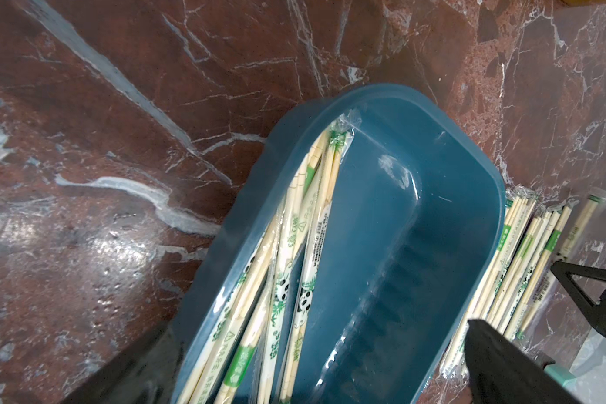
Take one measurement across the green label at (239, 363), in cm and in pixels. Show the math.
Actual size ≈ 2.7 cm
Opposite edges: (230, 386), (247, 346)
Size in the image = sqrt((247 - 230)^2 + (386 - 346)^2) = 43 px
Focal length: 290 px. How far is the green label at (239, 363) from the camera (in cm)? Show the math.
Distance from the camera = focal length * actual size / size in the image = 290 * 2.7 / 43 = 18.2 cm
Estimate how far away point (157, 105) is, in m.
0.140
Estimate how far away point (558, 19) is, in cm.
26.8
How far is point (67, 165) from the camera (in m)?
0.130
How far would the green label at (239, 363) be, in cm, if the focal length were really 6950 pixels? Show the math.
Distance from the camera = focal length * actual size / size in the image = 6950 * 2.7 / 43 = 436.4 cm
